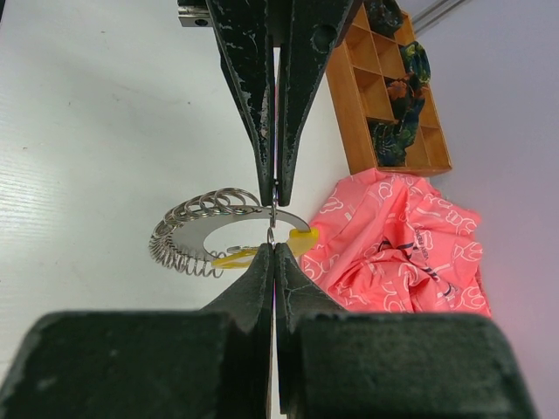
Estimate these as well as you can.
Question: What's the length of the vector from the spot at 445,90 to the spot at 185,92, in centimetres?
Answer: 58.0

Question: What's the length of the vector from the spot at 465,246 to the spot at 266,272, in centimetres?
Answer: 57.7

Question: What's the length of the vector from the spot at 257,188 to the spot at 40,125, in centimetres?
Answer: 22.8

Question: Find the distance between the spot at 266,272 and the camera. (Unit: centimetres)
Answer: 10.6

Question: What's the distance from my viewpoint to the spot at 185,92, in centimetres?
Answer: 39.2

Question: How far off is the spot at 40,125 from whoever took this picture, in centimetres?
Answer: 29.5

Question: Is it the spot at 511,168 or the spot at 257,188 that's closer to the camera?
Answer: spot at 257,188

